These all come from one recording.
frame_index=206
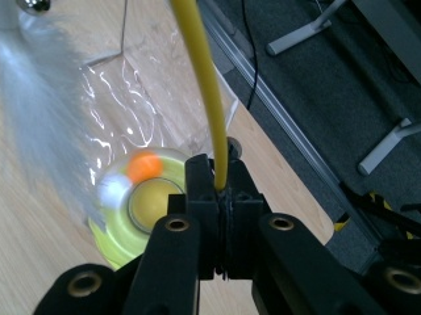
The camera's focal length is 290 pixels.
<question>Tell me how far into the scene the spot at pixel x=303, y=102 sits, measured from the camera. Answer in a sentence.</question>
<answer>I'd estimate 4.9 ft.</answer>
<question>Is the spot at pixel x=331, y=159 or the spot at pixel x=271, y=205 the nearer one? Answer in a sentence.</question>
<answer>The spot at pixel x=271, y=205 is closer to the camera.</answer>
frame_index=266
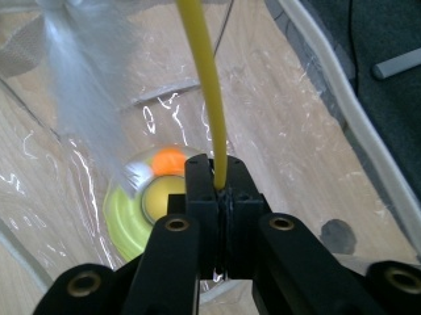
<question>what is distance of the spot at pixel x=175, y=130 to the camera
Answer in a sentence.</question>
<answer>It's 1.2 ft away.</answer>
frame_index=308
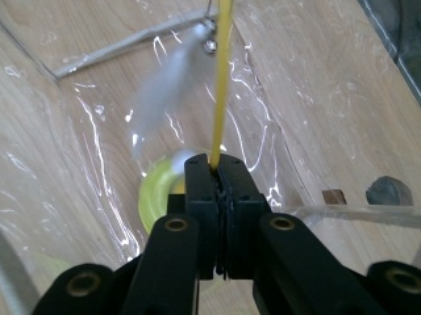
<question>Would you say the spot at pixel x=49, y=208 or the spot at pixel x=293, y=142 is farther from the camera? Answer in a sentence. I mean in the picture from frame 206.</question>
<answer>The spot at pixel x=293, y=142 is further.</answer>
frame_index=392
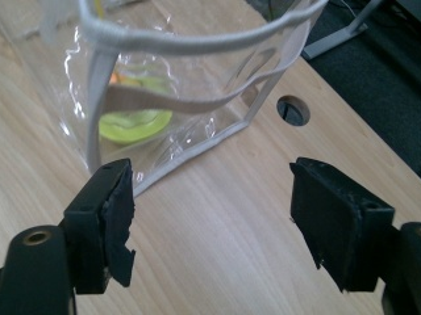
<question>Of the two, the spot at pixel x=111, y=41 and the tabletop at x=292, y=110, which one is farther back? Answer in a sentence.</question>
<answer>I'd go with the tabletop at x=292, y=110.</answer>
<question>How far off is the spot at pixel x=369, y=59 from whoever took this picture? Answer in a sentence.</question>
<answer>That's 5.0 ft.</answer>
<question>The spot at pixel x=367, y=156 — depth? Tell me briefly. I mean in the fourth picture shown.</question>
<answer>Looks like 1.3 ft.</answer>
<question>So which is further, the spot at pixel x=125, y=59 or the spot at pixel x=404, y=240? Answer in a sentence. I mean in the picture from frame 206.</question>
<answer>That's the spot at pixel x=404, y=240.</answer>
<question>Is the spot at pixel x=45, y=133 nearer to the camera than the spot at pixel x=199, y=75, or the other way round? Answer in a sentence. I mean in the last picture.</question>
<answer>The spot at pixel x=45, y=133 is in front.</answer>
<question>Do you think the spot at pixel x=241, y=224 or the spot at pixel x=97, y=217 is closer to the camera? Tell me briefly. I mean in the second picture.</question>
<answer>the spot at pixel x=241, y=224</answer>
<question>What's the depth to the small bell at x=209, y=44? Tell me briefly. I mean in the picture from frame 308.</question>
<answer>1.0 ft, roughly.</answer>
